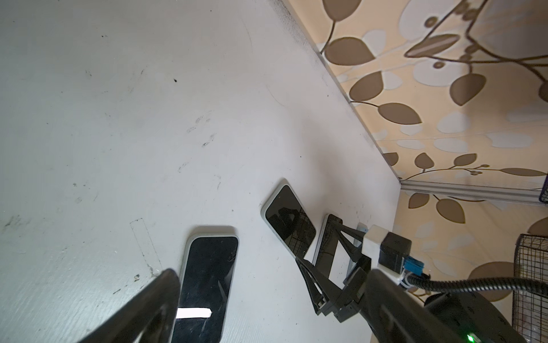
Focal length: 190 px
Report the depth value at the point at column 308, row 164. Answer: 39.9 cm
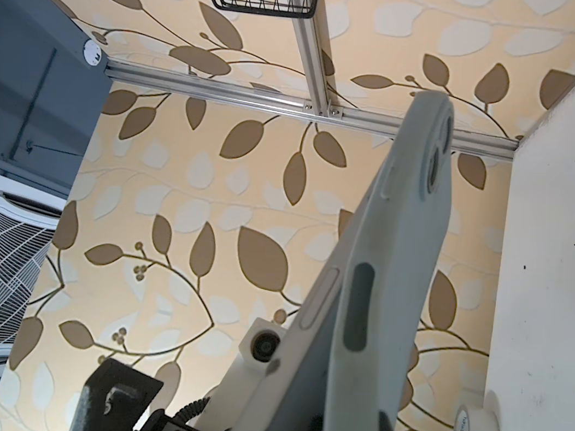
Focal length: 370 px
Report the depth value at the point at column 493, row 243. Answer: 71.3 cm
